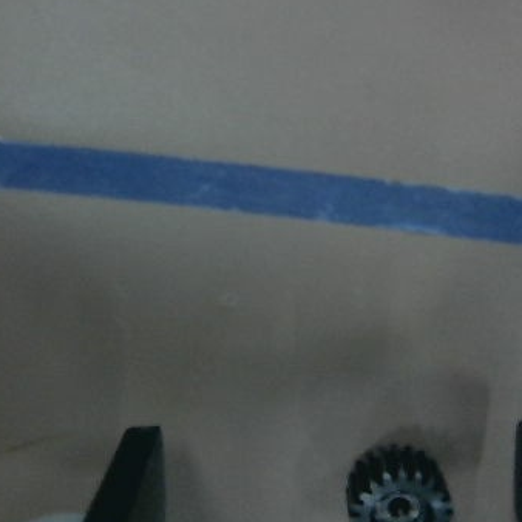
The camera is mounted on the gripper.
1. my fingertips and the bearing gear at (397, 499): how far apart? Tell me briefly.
Straight-line range from the fingertips to the bearing gear at (397, 499): 17 mm.
